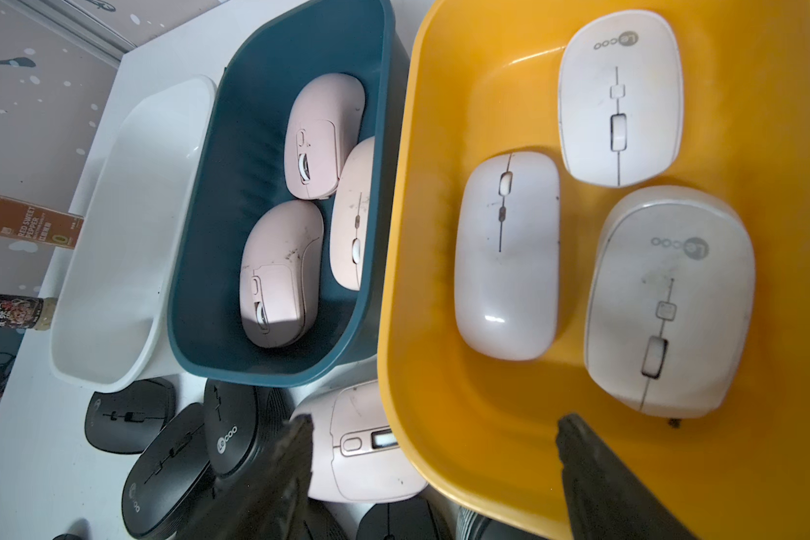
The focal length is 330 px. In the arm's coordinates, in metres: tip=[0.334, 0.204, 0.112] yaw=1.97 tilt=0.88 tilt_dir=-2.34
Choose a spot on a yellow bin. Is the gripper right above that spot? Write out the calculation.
Yellow bin: at (787, 465)
Going straight down, the gripper lands at: (513, 399)
Error right in the picture ≈ 0.097 m
Error up in the picture ≈ -0.013 m
Picture right, in the arm's axes = (cos(yaw), sin(yaw)) = (cos(1.97), sin(1.97)) = (-0.389, 0.921)
Picture up, in the arm's axes = (-sin(yaw), cos(yaw)) = (-0.921, -0.389)
Move = error right × picture right + error up × picture up = 0.097 × (-0.389, 0.921) + (-0.013) × (-0.921, -0.389) = (-0.026, 0.094) m
Goal = tip + move = (0.334, 0.204) + (-0.026, 0.094) = (0.308, 0.298) m
Length of the move = √((-0.026)² + 0.094²) = 0.098 m
Lined up (within 0.02 m)? 0.098 ≥ 0.02, so no
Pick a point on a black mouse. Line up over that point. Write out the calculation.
Black mouse: at (170, 477)
Going straight down, the gripper lands at: (513, 399)
Error right in the picture ≈ -0.248 m
Error up in the picture ≈ -0.059 m
Picture right, in the arm's axes = (cos(yaw), sin(yaw)) = (cos(1.97), sin(1.97)) = (-0.389, 0.921)
Picture up, in the arm's axes = (-sin(yaw), cos(yaw)) = (-0.921, -0.389)
Move = error right × picture right + error up × picture up = -0.248 × (-0.389, 0.921) + (-0.059) × (-0.921, -0.389) = (0.151, -0.205) m
Goal = tip + move = (0.334, 0.204) + (0.151, -0.205) = (0.485, -0.001) m
Length of the move = √(0.151² + (-0.205)²) = 0.255 m
Lined up before the move (within 0.02 m)? 0.255 ≥ 0.02, so no
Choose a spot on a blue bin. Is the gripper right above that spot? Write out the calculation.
Blue bin: at (336, 35)
Going straight down, the gripper lands at: (513, 399)
Error right in the picture ≈ -0.107 m
Error up in the picture ≈ 0.238 m
Picture right, in the arm's axes = (cos(yaw), sin(yaw)) = (cos(1.97), sin(1.97)) = (-0.389, 0.921)
Picture up, in the arm's axes = (-sin(yaw), cos(yaw)) = (-0.921, -0.389)
Move = error right × picture right + error up × picture up = -0.107 × (-0.389, 0.921) + 0.238 × (-0.921, -0.389) = (-0.178, -0.191) m
Goal = tip + move = (0.334, 0.204) + (-0.178, -0.191) = (0.156, 0.013) m
Length of the move = √((-0.178)² + (-0.191)²) = 0.261 m
Lined up (within 0.02 m)? 0.261 ≥ 0.02, so no
